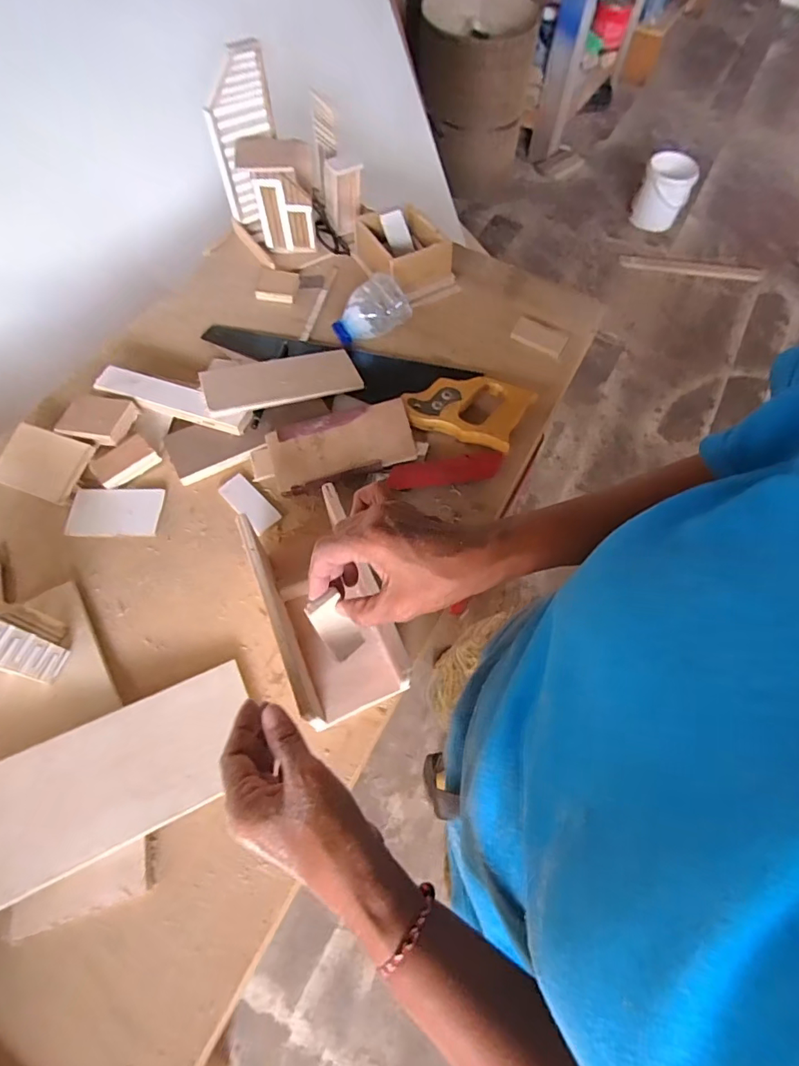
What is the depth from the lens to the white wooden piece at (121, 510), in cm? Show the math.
Opposite edges: (68, 513), (161, 512)
Physical size across the view ~ 9.7 cm
Size in the image = sqrt((161 - 68)**2 + (513 - 512)**2) = 93 px
Focal length ~ 500 px
Distance = focal length * physical size / size in the image = 500 * 9.7 / 93 = 52.2 cm
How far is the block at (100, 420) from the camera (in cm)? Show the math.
Opposite edges: (65, 410), (131, 428)
Physical size across the view ~ 7.4 cm
Size in the image = sqrt((131 - 65)**2 + (428 - 410)**2) = 68 px
Distance = focal length * physical size / size in the image = 500 * 7.4 / 68 = 54.4 cm
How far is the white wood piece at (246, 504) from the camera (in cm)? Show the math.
Opposite edges: (226, 481), (272, 527)
Physical size across the view ~ 6.9 cm
Size in the image = sqrt((272 - 226)**2 + (527 - 481)**2) = 65 px
Distance = focal length * physical size / size in the image = 500 * 6.9 / 65 = 53.1 cm
